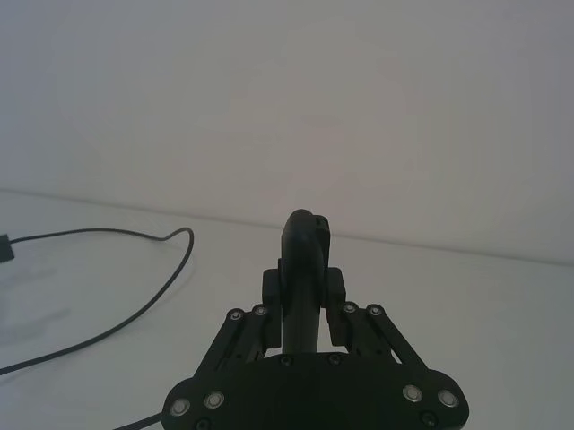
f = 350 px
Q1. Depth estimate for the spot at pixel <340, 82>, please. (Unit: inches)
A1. The depth is 18 in.

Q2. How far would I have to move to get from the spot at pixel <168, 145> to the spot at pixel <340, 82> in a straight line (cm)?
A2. It's about 29 cm.

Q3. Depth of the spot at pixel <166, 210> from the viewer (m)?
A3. 0.60 m or so.

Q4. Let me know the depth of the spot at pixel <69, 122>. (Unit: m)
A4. About 0.59 m.

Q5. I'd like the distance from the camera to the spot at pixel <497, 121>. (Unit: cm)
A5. 43 cm, roughly.

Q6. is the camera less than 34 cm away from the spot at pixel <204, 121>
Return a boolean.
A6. False

